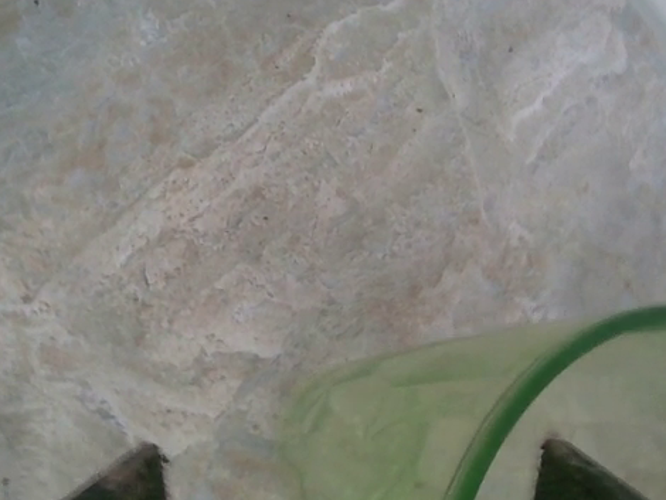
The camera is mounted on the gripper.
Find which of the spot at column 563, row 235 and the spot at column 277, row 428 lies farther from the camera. spot at column 563, row 235
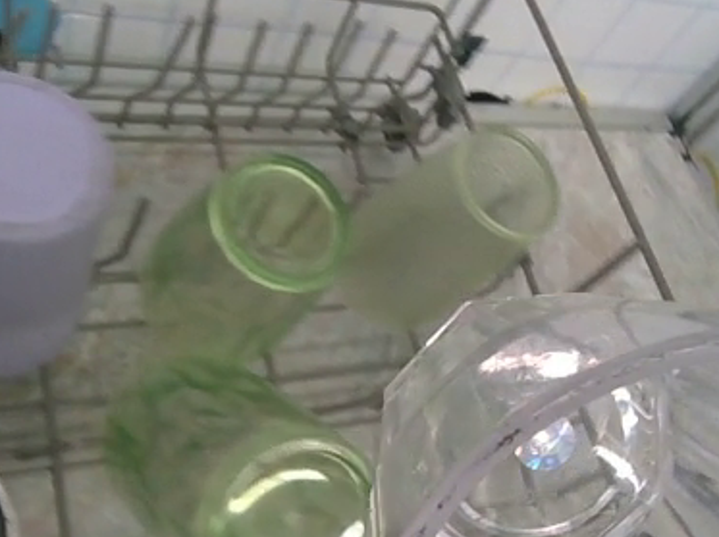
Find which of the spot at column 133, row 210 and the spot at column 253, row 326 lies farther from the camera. spot at column 133, row 210
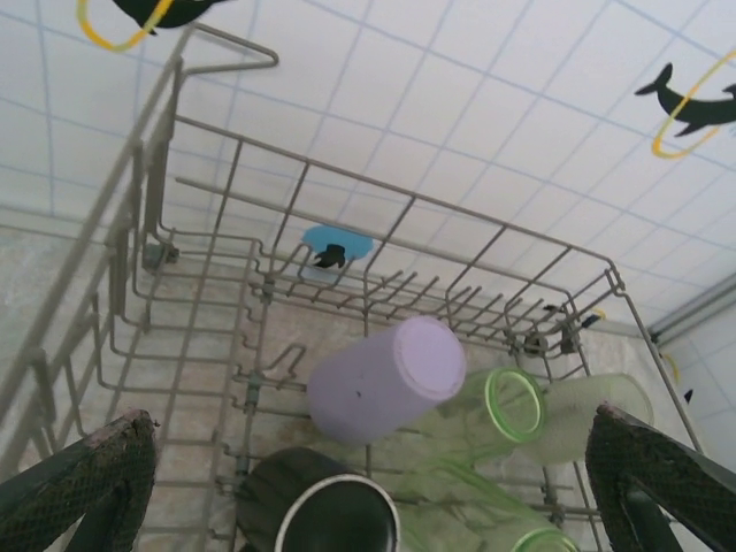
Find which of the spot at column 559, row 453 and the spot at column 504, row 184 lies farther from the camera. spot at column 504, row 184
